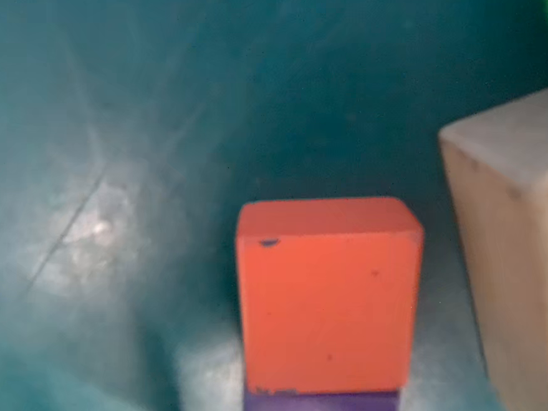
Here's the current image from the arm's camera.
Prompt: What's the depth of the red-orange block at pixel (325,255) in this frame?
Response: Roughly 6.7cm.

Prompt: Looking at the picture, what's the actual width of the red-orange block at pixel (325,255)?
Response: Roughly 2.9cm.

